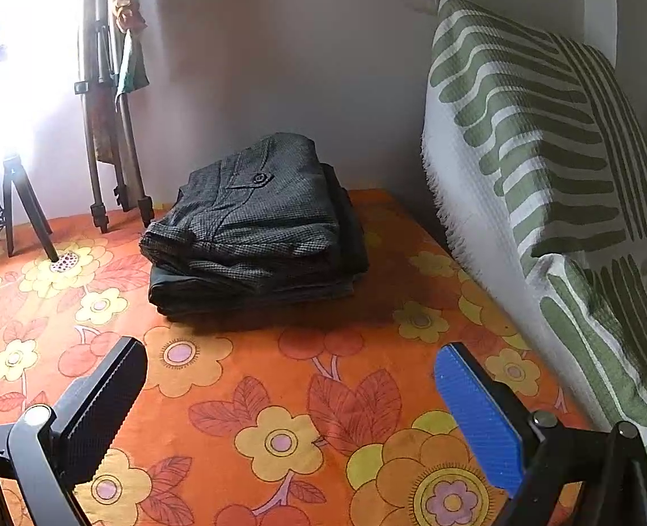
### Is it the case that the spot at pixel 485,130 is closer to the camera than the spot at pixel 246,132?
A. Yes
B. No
A.

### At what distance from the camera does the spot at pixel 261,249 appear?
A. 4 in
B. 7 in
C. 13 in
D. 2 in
C.

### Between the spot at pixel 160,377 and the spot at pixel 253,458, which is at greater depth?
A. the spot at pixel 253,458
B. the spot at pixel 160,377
B.

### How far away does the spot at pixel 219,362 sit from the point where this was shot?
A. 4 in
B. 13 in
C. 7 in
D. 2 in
B.

